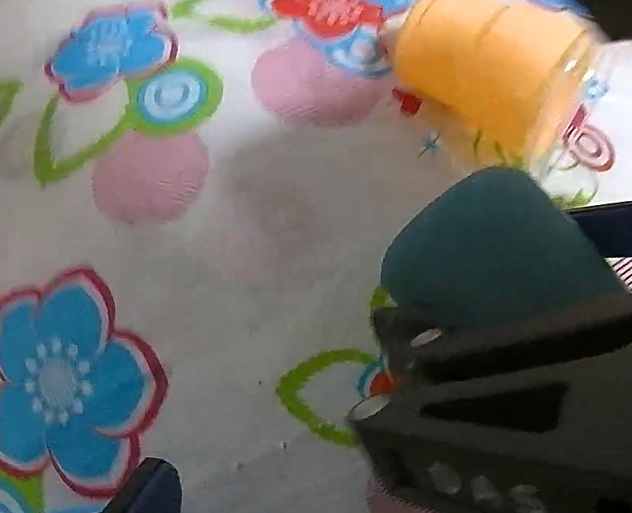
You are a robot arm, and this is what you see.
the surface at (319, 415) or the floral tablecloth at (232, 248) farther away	floral tablecloth at (232, 248)
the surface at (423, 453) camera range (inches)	2.8
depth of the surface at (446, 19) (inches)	6.9
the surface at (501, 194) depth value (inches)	5.4
